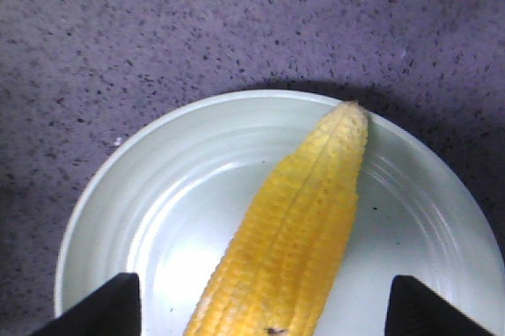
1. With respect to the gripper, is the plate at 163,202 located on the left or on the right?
left
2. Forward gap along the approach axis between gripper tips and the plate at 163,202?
90 mm
